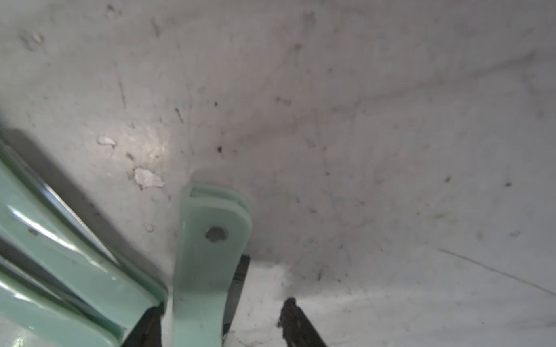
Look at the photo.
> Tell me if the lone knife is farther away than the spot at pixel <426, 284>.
No.
